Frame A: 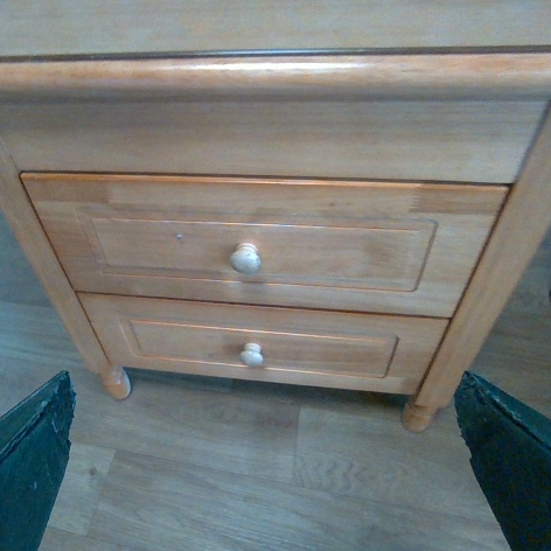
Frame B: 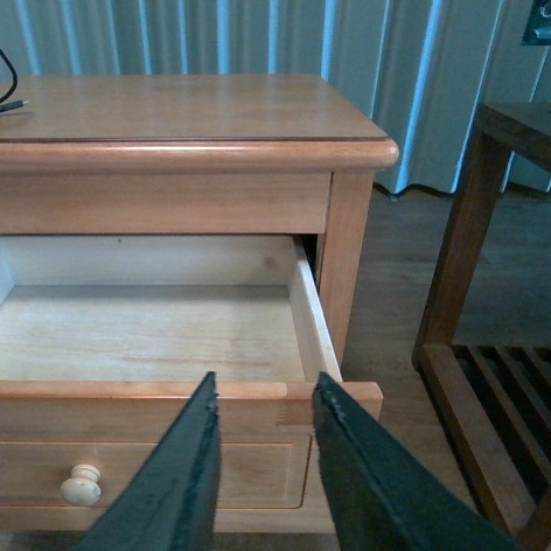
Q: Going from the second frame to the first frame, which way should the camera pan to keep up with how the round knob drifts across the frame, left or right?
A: Right
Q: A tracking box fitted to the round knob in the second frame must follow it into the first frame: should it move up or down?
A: Up
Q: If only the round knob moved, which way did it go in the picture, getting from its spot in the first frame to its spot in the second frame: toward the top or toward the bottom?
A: Toward the bottom
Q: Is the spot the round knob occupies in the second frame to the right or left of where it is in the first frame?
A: Left
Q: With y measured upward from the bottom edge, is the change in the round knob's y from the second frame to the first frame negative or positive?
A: Positive
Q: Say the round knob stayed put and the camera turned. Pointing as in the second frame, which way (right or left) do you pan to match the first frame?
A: Left
